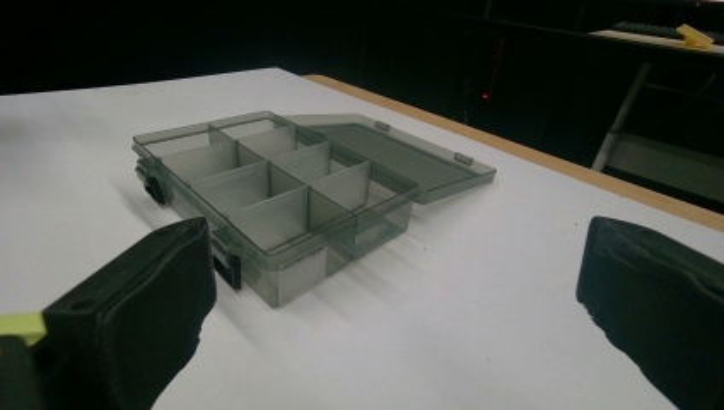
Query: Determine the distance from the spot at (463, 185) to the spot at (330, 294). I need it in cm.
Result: 18.0 centimeters
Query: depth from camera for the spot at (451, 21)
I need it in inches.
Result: 48.6 inches
